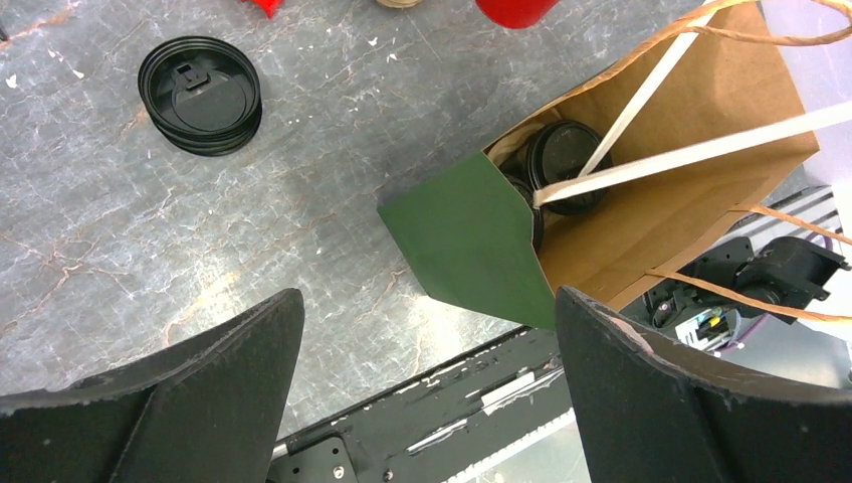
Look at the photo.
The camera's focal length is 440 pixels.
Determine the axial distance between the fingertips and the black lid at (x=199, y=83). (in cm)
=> 26.2cm.
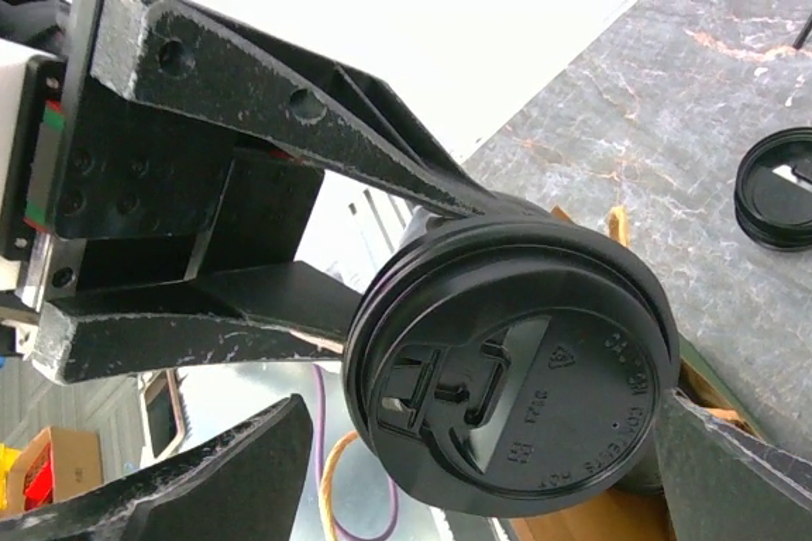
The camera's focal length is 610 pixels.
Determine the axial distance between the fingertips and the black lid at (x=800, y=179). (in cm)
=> 32.7cm.
